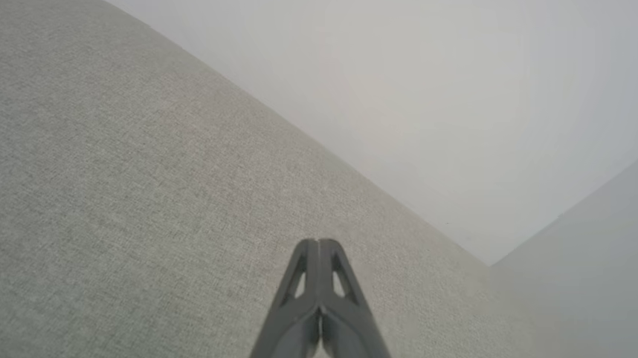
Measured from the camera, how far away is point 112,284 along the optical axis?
17.9 centimetres

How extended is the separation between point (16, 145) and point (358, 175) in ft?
1.09

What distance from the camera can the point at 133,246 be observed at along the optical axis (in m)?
0.20

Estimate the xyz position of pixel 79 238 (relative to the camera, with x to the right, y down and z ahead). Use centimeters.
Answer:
(-12.2, 3.1, 18.4)

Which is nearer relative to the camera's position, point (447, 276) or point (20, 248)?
point (20, 248)

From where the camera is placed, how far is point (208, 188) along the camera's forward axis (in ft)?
0.87

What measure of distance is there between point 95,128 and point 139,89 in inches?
3.08

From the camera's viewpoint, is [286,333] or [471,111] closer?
[286,333]

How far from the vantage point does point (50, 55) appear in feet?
0.92

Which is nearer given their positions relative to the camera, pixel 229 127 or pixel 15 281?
pixel 15 281

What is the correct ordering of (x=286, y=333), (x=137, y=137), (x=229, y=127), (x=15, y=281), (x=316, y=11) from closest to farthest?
(x=286, y=333) < (x=15, y=281) < (x=137, y=137) < (x=229, y=127) < (x=316, y=11)

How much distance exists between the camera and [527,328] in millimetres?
434

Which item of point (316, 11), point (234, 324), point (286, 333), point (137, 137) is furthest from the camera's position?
point (316, 11)

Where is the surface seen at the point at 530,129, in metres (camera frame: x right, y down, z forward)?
(0.380, -0.089, 0.644)

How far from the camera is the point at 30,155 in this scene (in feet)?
0.66

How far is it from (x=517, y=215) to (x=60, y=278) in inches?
30.59

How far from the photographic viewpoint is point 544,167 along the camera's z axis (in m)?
0.68

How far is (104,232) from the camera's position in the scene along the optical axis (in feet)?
0.64

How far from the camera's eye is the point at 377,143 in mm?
687

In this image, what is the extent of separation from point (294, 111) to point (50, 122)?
0.47 metres

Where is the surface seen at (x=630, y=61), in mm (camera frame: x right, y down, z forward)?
(505, -192, 567)

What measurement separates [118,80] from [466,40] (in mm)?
510

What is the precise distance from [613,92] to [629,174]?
0.18 meters
